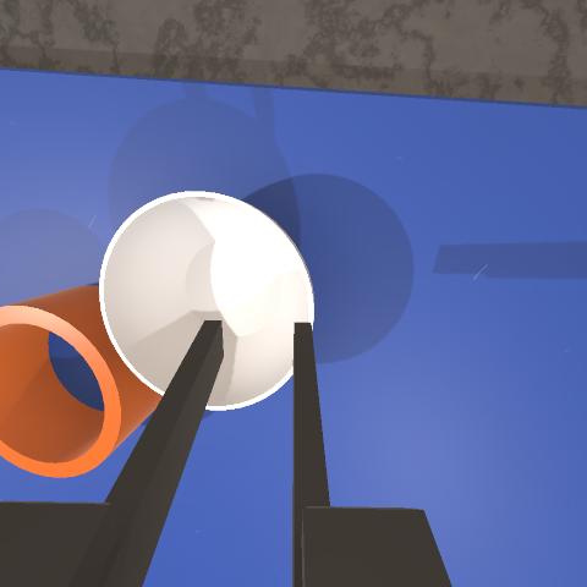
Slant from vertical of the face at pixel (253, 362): 33 deg
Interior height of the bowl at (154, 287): 4.0cm
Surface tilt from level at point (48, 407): 90 deg
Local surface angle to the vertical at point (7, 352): 0 deg
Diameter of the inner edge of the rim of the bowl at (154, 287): 9.3cm
